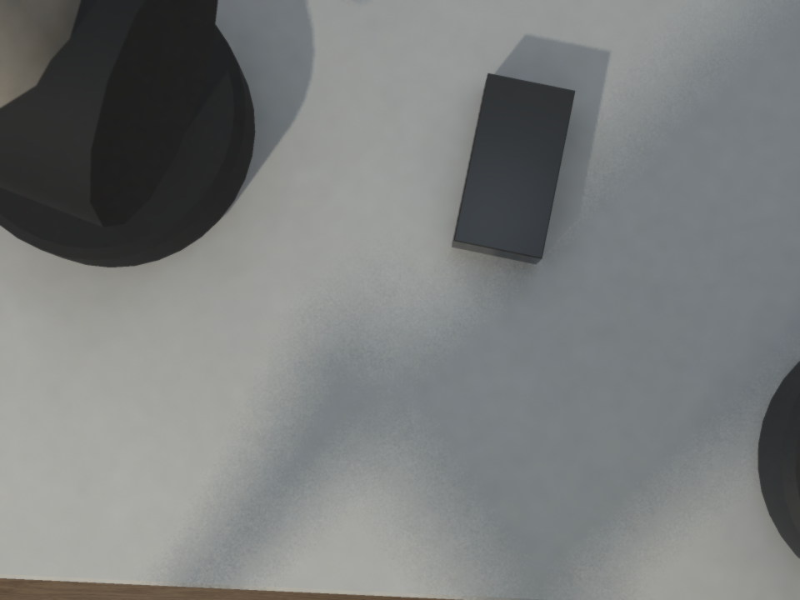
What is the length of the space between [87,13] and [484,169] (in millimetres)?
187

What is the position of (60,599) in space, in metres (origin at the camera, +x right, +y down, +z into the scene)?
(-0.403, 0.355, 1.247)

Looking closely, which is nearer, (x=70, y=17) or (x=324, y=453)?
(x=70, y=17)

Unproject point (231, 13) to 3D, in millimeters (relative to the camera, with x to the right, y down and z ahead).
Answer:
(-73, -124, 454)

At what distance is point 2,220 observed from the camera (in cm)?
41.3

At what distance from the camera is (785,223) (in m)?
0.446

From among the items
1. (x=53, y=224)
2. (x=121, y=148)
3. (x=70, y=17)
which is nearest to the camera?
(x=70, y=17)

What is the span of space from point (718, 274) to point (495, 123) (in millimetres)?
115

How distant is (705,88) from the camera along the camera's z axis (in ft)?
1.478

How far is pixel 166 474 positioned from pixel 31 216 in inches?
4.66

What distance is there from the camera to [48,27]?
0.271 m

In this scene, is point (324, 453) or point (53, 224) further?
point (324, 453)

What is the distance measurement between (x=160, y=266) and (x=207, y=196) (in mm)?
49

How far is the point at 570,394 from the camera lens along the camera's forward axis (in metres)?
0.440

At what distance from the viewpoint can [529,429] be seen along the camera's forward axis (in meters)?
0.439

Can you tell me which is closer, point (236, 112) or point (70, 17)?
point (70, 17)

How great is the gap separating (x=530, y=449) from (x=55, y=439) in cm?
19.8

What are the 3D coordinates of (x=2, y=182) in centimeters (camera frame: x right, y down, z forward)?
(-12.1, -3.6, 32.0)

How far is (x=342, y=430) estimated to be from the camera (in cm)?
43.9

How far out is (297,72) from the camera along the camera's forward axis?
45.1 centimetres

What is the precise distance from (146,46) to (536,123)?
18.1 cm

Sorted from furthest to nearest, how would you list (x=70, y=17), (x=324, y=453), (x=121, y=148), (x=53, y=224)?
1. (x=324, y=453)
2. (x=53, y=224)
3. (x=121, y=148)
4. (x=70, y=17)

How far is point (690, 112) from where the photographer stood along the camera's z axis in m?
0.450
